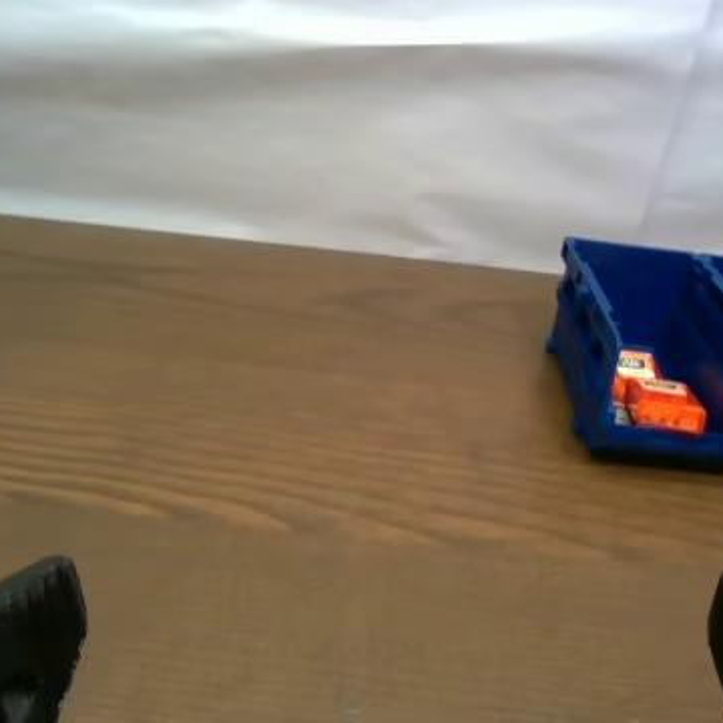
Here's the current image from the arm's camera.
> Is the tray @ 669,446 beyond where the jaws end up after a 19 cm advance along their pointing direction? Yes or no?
Yes.
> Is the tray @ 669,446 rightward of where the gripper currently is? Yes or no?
Yes.
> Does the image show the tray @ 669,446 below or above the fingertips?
Above.
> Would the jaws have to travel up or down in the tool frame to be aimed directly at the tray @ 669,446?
Down.
